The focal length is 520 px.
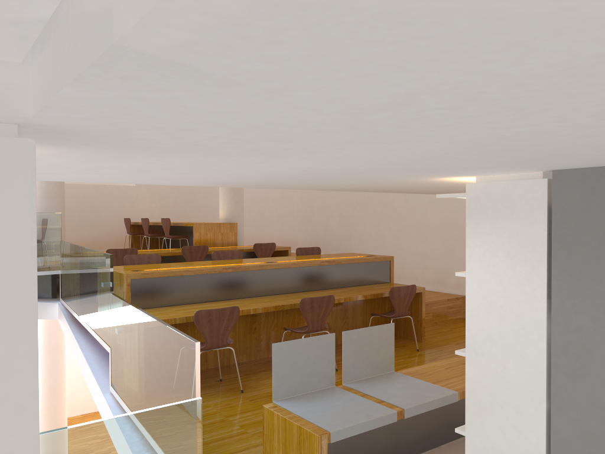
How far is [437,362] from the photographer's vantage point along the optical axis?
3.78m

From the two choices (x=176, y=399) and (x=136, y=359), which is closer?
(x=176, y=399)

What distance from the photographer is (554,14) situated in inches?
16.6

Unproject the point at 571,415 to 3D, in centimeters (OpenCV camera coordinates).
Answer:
(92, 65, 180)

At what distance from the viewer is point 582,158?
4.81 feet

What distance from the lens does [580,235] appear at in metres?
1.77

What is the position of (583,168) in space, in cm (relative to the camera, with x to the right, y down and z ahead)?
(94, -20, 176)

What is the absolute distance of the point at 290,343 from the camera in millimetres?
3036

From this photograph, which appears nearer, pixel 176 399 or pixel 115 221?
pixel 176 399

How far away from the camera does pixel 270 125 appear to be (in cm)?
93

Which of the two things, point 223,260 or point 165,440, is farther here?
point 223,260

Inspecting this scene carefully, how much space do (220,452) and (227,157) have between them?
2.27 metres

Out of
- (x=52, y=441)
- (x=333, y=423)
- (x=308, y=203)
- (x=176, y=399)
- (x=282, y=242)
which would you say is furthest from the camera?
(x=282, y=242)

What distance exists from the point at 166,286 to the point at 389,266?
9.04 feet

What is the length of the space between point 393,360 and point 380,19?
3335 millimetres

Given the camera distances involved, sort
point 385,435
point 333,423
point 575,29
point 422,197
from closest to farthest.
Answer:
point 575,29 < point 333,423 < point 385,435 < point 422,197

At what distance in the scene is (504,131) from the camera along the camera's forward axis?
1.00 m

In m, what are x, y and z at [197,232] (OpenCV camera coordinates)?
(-1.64, 0.08, 8.17)

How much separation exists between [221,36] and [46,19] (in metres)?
0.32

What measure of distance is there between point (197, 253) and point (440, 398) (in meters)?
4.60

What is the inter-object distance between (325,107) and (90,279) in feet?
15.8

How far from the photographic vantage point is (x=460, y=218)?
7.16 m

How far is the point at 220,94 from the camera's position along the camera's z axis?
0.69 metres
